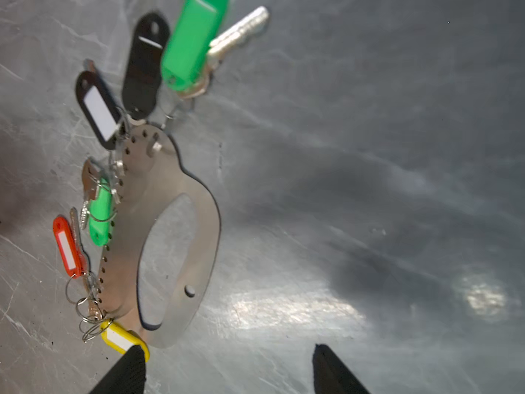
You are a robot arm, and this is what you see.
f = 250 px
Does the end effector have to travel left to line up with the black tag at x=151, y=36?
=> yes
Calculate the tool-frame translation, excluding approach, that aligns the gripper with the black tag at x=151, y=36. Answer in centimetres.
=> 3.8 centimetres to the left; 10.7 centimetres up
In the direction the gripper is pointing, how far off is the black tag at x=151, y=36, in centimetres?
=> approximately 9.5 centimetres
